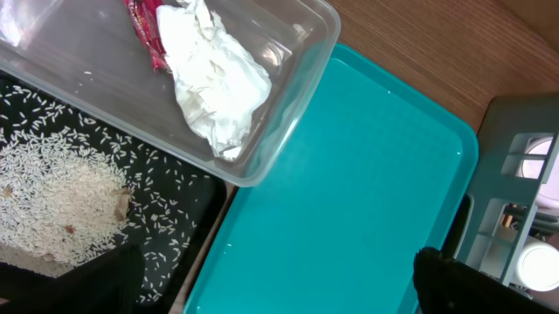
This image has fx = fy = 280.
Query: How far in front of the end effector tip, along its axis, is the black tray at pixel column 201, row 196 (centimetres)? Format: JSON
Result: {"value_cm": 21.0}
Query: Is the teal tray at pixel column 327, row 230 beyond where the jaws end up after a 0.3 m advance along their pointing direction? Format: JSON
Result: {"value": false}
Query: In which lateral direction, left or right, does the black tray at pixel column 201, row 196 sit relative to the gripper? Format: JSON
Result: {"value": "left"}
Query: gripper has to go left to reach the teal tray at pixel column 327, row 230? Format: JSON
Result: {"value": false}
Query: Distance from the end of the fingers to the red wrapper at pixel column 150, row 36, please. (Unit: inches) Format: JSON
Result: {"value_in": 10.6}
